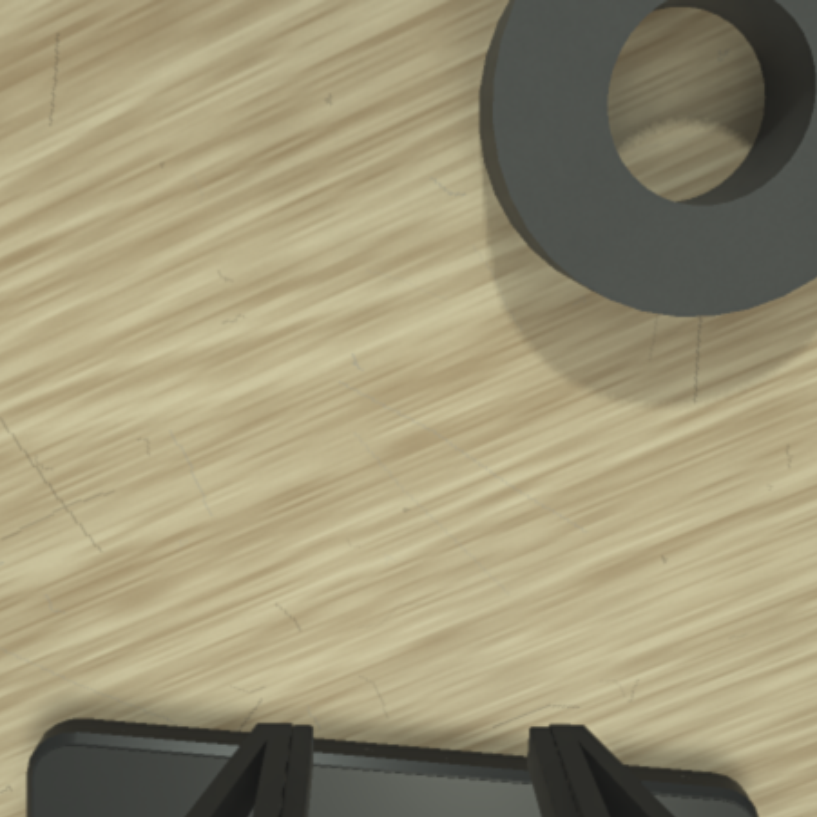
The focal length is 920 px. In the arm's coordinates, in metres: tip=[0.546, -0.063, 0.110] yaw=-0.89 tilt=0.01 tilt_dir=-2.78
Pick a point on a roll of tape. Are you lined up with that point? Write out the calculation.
Roll of tape: at (754, 218)
Going straight down, the gripper lands at: (397, 490)
Offset right in the picture ≈ 0.056 m
Offset up in the picture ≈ 0.053 m
Picture right, in the arm's axes = (cos(yaw), sin(yaw)) = (cos(-0.89), sin(-0.89)) = (0.629, -0.777)
Picture up, in the arm's axes = (-sin(yaw), cos(yaw)) = (0.777, 0.629)
Move = offset right × picture right + offset up × picture up = 0.056 × (0.629, -0.777) + 0.053 × (0.777, 0.629) = (0.076, -0.010) m
Goal = tip + move = (0.546, -0.063) + (0.076, -0.010) = (0.622, -0.073) m
Distance to move = √(0.076² + (-0.010)²) = 0.077 m
Lined up (within 0.02 m)? 0.077 ≥ 0.02, so no
